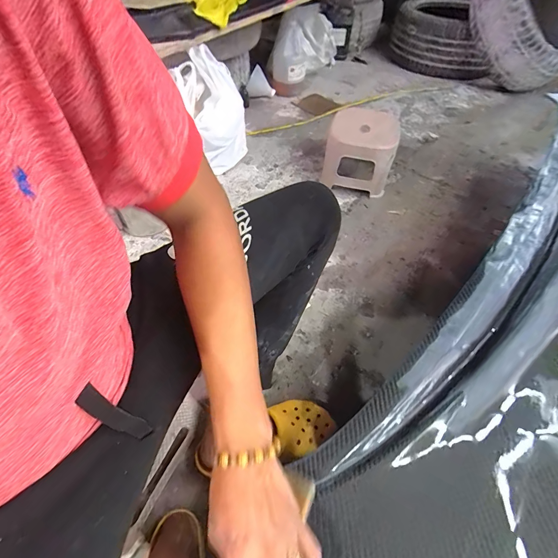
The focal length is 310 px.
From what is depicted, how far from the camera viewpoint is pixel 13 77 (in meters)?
0.16

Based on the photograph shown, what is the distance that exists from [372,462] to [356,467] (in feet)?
0.06

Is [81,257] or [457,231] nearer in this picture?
[81,257]

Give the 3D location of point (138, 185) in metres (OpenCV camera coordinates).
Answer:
(-0.106, -0.070, 0.235)

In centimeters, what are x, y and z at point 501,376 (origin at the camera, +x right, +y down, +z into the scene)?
(27.8, 12.2, 39.1)

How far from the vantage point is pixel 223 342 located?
30.3 centimetres

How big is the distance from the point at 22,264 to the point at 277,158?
1146 mm

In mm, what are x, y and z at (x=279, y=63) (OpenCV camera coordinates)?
(1, -1046, 1515)

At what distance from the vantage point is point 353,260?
90.8 cm

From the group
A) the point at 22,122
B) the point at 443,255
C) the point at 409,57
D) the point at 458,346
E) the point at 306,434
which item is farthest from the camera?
the point at 409,57

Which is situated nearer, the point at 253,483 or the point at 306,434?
the point at 253,483

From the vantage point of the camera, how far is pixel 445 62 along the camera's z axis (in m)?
1.67

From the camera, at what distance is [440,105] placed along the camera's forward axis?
162.9 centimetres

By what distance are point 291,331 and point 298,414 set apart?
0.18 metres

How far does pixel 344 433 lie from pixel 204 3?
1.17 m

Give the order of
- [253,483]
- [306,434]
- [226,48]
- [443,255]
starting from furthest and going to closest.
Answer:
[226,48], [443,255], [306,434], [253,483]

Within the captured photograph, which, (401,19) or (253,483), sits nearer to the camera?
(253,483)

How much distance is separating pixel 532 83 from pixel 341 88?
98.5cm

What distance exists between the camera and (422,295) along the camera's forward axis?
2.727 feet

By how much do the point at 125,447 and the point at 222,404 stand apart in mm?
108

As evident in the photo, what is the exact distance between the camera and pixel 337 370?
70.0 cm

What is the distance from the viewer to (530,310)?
0.44m

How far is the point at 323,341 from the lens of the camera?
0.75m
